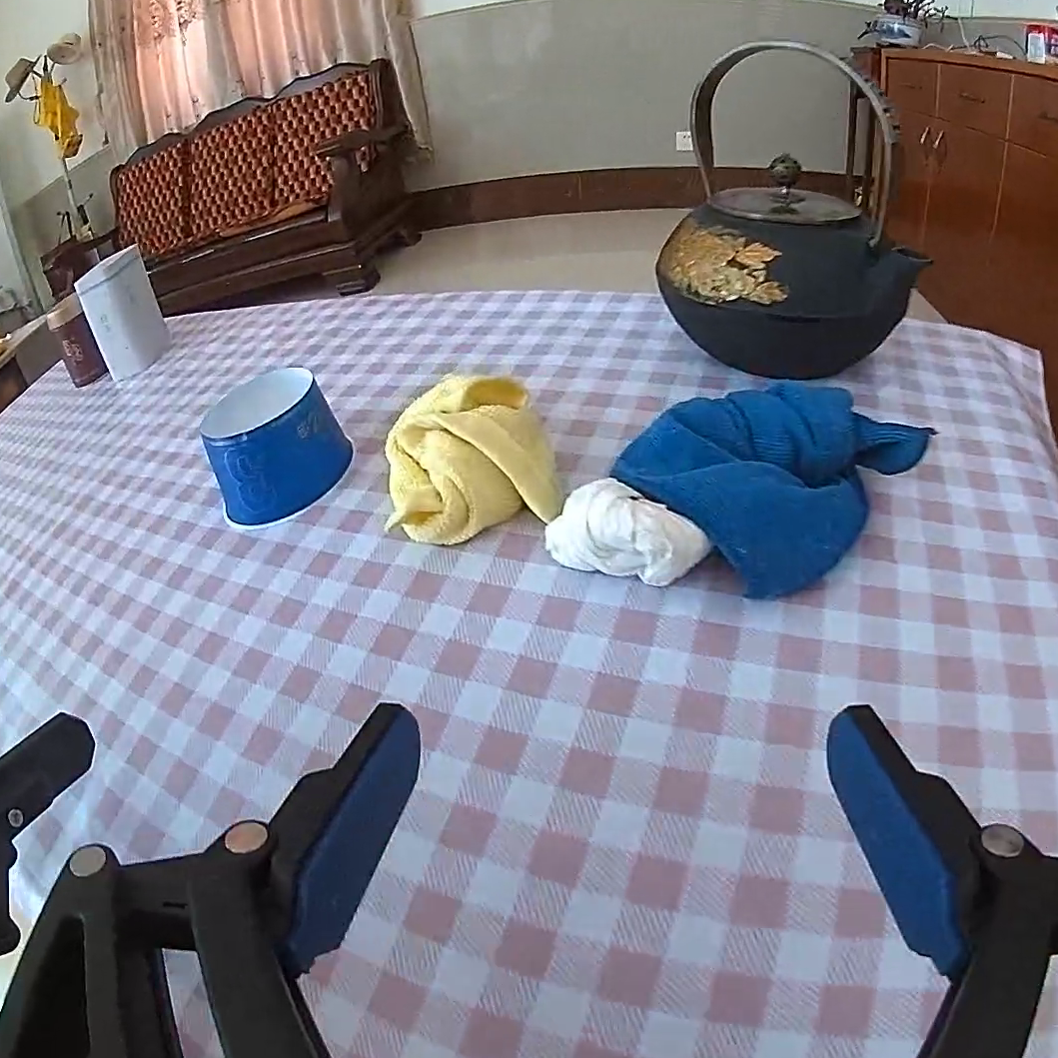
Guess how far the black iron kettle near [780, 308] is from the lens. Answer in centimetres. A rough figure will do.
28
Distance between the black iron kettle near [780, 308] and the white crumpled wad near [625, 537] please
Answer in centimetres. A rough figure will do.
15
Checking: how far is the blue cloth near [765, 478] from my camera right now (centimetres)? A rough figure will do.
22
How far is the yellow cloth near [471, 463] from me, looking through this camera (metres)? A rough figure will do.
0.24
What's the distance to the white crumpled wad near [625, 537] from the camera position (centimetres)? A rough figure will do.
21
